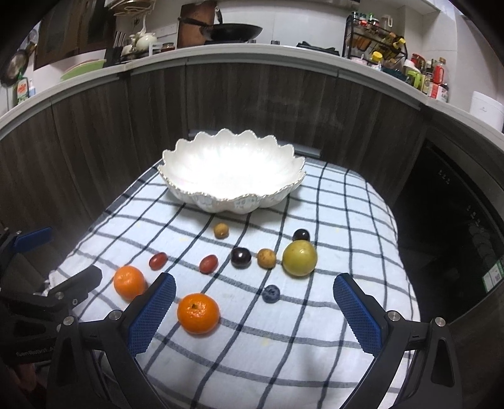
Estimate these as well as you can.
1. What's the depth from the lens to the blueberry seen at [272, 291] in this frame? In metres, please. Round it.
0.22 metres
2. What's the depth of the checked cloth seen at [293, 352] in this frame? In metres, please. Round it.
0.17 metres
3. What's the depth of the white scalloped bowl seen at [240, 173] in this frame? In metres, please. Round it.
0.43 metres
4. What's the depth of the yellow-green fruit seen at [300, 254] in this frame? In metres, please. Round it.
0.24 metres
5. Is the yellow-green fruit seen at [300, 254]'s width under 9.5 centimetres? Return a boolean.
true
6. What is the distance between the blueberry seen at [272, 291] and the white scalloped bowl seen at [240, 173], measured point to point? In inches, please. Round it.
11 inches
